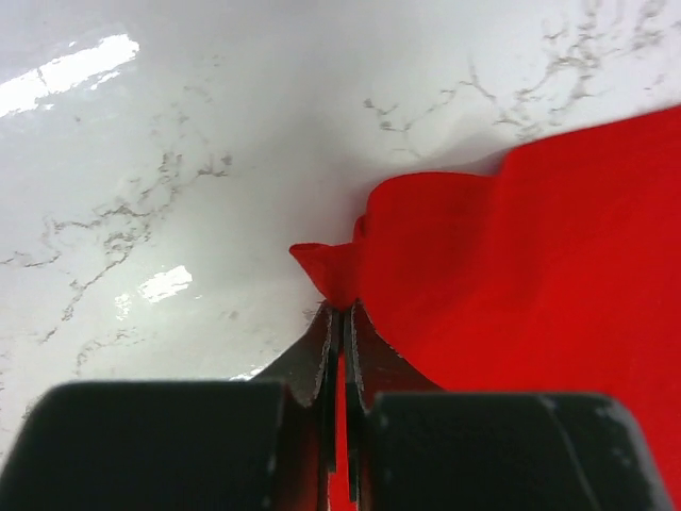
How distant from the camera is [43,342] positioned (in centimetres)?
14.2

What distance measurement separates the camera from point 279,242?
154mm

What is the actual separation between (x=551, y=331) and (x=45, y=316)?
0.745ft

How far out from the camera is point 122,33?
0.113m

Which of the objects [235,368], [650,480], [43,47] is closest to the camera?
[650,480]

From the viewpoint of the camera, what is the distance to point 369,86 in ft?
0.460

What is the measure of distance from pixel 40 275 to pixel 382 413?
0.464 feet

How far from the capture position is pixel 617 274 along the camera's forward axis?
0.218m

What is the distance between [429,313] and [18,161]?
15.8 cm

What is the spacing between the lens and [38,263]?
131 millimetres

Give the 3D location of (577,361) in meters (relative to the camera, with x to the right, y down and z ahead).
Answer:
(0.133, 0.060, 0.239)

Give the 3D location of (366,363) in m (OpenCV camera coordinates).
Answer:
(0.004, 0.022, 0.088)

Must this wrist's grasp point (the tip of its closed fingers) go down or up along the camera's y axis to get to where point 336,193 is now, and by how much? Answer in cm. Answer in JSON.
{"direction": "up", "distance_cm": 4.2}

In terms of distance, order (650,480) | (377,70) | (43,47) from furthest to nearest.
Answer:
(377,70), (43,47), (650,480)

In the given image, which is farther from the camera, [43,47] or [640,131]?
[640,131]

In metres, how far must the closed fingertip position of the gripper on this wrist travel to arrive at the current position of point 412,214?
0.048

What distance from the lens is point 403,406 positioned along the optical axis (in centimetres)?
3.3

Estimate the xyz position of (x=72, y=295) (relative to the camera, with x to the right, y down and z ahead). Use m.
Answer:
(-0.092, 0.013, 0.139)

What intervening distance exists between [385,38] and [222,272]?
9.8 centimetres

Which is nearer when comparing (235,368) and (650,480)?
(650,480)

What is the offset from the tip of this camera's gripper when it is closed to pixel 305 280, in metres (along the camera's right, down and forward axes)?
(-0.014, -0.009, 0.015)

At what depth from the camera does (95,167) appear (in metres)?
0.125

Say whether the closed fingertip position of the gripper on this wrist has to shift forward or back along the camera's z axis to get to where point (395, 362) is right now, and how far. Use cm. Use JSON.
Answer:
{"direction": "back", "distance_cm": 6.0}

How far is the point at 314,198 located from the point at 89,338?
0.094 metres

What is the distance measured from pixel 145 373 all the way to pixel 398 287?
0.348ft

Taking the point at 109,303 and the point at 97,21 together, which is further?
the point at 109,303

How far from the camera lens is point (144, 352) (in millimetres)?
156
